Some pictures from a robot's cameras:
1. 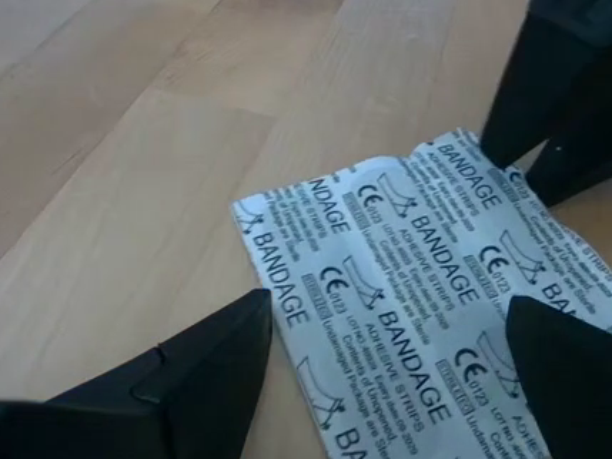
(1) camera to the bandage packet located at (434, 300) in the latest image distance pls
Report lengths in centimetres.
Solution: 9.3 centimetres, roughly.
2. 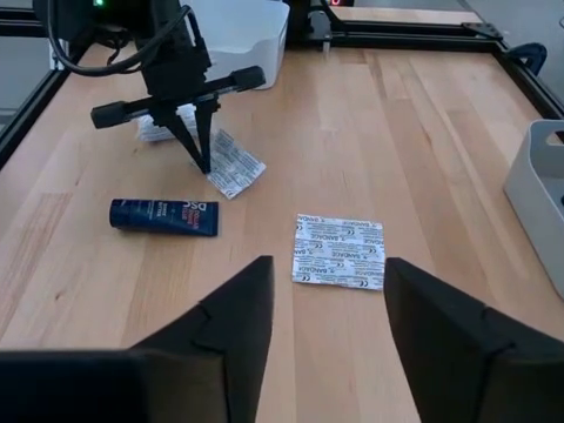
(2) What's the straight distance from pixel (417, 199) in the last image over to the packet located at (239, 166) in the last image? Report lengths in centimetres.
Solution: I'd say 21.1 centimetres.
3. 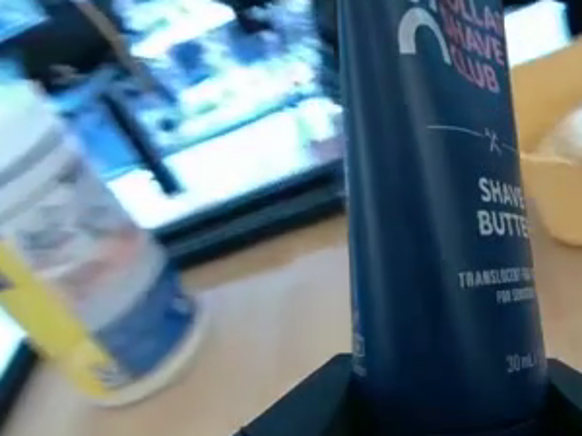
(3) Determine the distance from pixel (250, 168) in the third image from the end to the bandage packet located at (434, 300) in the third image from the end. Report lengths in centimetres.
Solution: My estimate is 5.1 centimetres.
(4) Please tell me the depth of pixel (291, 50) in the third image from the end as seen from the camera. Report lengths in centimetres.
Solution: I'd estimate 14.0 centimetres.
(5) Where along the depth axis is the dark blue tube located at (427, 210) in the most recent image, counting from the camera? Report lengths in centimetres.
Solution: It's roughly 8.4 centimetres from the lens.
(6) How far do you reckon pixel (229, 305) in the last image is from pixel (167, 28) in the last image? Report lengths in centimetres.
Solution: Estimated: 283.4 centimetres.
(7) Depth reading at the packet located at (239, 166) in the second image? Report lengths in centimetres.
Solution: The camera is 45.5 centimetres from the packet located at (239, 166) in the second image.
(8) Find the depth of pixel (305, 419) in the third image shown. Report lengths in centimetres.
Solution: 7.7 centimetres or so.
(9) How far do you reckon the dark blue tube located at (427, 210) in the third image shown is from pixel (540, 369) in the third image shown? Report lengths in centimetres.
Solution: Somewhere around 3.0 centimetres.
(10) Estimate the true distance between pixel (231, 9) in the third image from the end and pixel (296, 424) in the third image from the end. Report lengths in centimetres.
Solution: About 12.5 centimetres.
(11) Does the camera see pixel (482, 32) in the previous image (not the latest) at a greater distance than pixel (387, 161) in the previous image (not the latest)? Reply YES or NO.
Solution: YES.
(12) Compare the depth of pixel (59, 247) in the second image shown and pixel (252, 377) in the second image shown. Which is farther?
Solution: The farther one is pixel (59, 247) in the second image shown.
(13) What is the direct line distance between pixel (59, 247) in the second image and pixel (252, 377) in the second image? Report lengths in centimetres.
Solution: About 36.2 centimetres, straight-line.
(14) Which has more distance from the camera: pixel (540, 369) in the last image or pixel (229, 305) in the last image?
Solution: Pixel (229, 305) in the last image, by depth.
